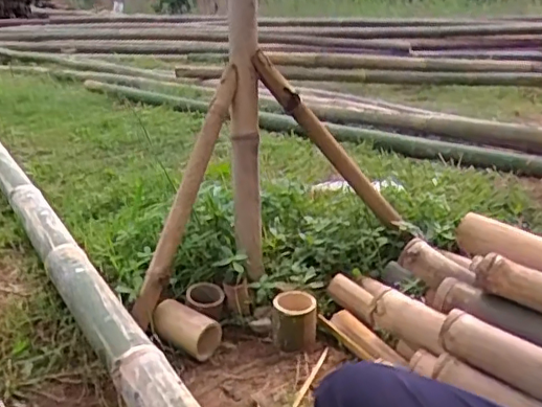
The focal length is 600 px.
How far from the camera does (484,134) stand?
207.4cm

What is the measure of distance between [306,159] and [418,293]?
0.792m

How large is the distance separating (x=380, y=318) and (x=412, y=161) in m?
0.945

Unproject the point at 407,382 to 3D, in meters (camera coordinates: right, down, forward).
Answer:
(0.117, 0.154, 0.516)

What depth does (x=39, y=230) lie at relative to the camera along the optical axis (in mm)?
1281

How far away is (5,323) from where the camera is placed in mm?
1097

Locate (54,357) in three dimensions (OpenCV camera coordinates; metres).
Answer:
(-0.388, 0.276, 1.063)

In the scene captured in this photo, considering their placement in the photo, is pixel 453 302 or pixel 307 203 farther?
pixel 307 203

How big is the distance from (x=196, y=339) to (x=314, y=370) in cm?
22.2

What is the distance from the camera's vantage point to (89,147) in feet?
6.502

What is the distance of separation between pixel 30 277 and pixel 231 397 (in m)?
0.514

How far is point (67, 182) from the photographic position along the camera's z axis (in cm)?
167.6

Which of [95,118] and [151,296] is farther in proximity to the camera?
[95,118]

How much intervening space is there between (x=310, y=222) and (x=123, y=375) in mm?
608

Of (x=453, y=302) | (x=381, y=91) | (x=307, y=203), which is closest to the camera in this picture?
(x=453, y=302)

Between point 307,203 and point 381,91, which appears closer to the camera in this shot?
point 307,203

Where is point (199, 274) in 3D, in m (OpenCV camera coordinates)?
(-0.144, 0.143, 1.199)

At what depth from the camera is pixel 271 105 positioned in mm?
2262

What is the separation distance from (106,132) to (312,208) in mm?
947

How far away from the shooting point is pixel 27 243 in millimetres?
1336

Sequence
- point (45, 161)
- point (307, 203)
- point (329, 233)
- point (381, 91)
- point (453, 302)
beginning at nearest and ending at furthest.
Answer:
1. point (453, 302)
2. point (329, 233)
3. point (307, 203)
4. point (45, 161)
5. point (381, 91)

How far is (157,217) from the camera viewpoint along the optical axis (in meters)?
1.267

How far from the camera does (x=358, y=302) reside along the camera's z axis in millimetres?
1216
